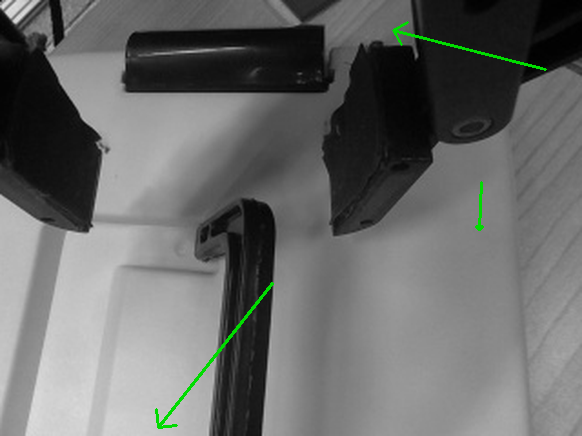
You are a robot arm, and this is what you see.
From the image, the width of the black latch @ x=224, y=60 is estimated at 0.02 metres.
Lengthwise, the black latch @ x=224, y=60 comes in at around 0.07 metres.
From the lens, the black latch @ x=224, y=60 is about 0.13 metres away.
